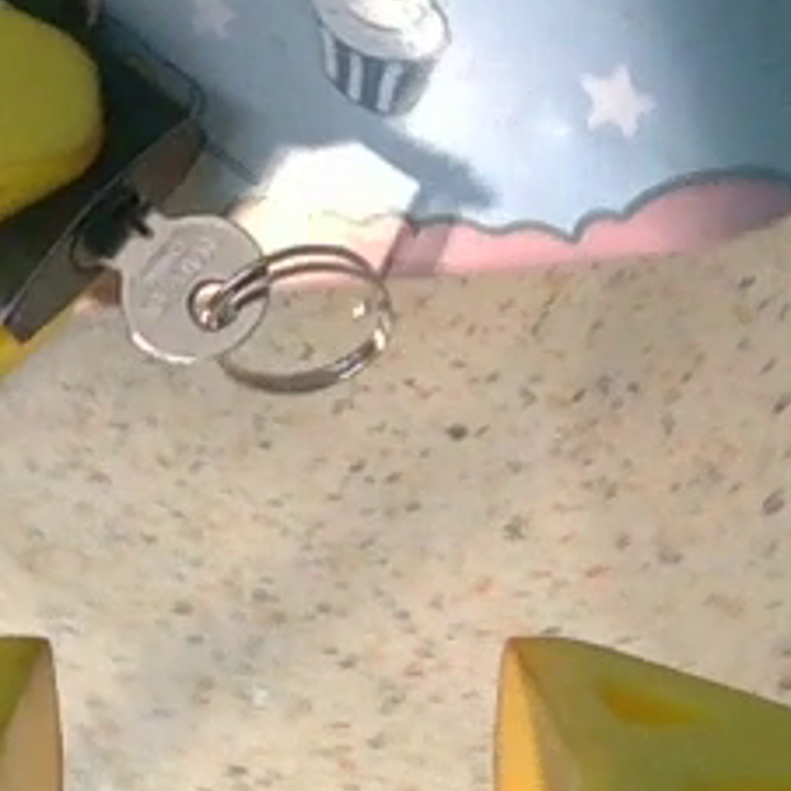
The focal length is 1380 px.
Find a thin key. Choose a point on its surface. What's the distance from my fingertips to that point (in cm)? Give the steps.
Where the fingertips would meet: at (277, 708), depth ~ 9.3 cm
Thin key: at (169, 257), depth ~ 15.2 cm
Forward = object depth - fingertip depth = 15.2 - 9.3 = 5.9 cm
Right of the fingertips ~ -1.1 cm
Down from the fingertips ~ -2.8 cm
Straight-line distance = sqrt(forward**2 + right**2 + down**2) = sqrt(5.9**2 + (-1.1)**2 + (-2.8)**2) = 6.6 cm
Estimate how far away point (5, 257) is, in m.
0.150
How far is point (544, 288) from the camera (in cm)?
26.1
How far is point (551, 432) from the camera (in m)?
0.244
